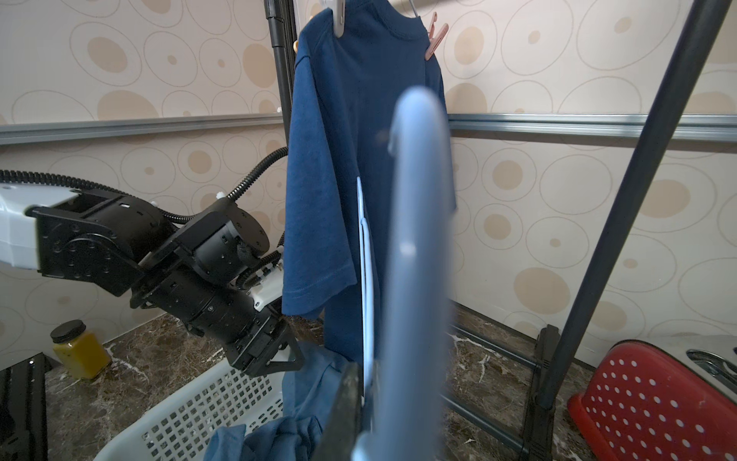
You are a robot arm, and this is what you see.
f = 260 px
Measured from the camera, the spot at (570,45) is 410 millimeters away.
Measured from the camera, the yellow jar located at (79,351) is 483 millimeters away.
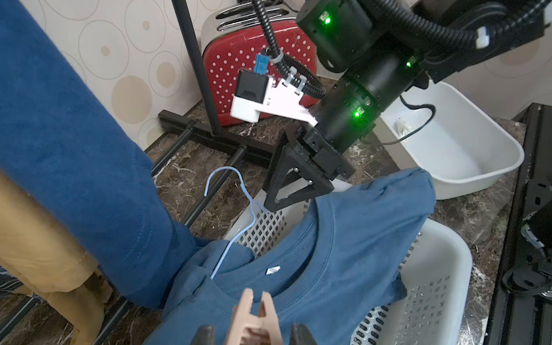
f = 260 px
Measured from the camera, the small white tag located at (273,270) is 331 millimeters away.
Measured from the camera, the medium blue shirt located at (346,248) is 324 millimeters away.
